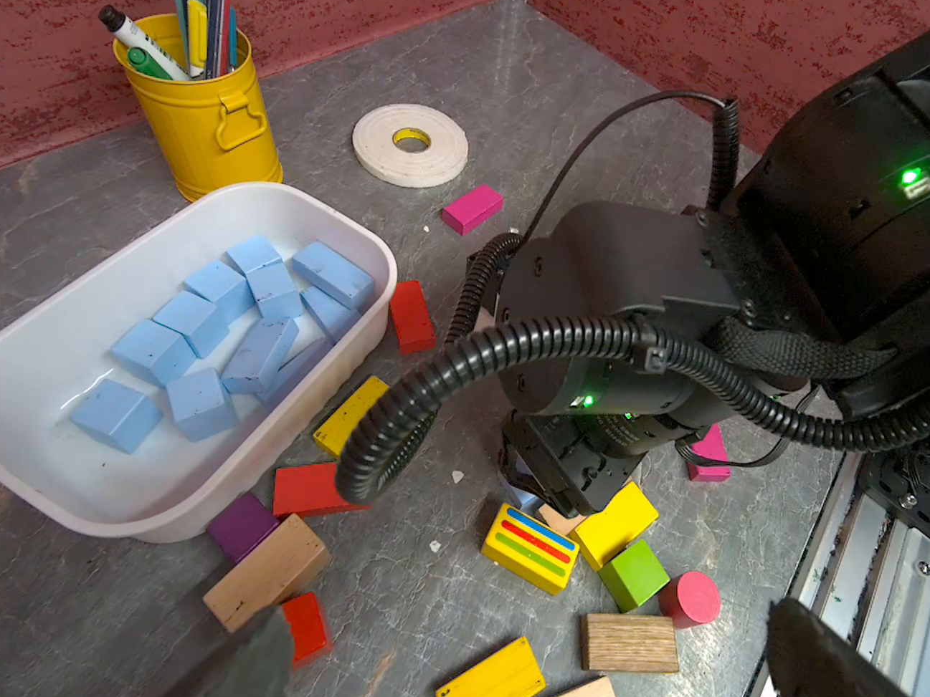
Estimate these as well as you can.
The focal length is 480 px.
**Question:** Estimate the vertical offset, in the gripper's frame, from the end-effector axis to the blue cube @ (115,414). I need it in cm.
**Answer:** down: 8.3cm

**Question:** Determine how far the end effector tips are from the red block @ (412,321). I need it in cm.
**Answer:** 33.3cm

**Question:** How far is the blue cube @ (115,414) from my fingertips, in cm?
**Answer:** 33.5cm

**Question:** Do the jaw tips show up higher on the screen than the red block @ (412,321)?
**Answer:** no

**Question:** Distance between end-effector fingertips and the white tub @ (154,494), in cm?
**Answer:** 32.6cm

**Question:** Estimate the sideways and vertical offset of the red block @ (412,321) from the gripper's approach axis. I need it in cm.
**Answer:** left: 9.7cm; down: 7.4cm

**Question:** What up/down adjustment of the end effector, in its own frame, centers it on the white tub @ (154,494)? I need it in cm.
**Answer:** down: 13.0cm

